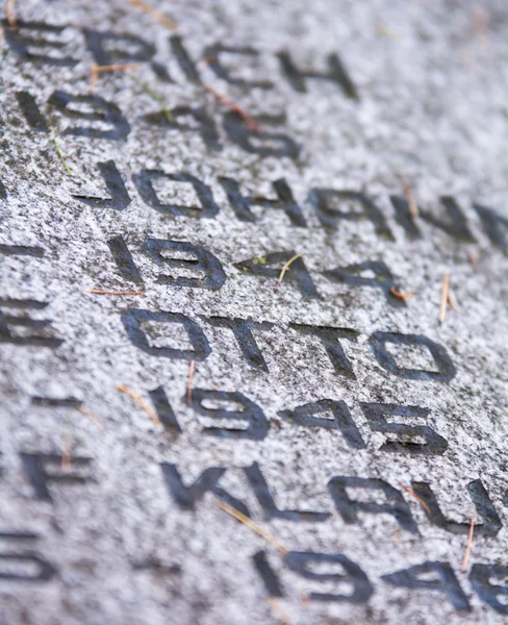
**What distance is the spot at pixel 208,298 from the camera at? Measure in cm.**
About 34.5 cm.

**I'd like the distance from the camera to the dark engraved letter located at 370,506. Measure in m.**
About 0.314 m.

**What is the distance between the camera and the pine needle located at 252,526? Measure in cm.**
About 30.0 cm.

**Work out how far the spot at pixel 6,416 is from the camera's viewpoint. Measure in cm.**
About 29.7 cm.

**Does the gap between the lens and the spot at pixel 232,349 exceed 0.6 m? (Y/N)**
N.

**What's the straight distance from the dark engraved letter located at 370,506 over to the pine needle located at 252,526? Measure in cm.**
About 3.9 cm.

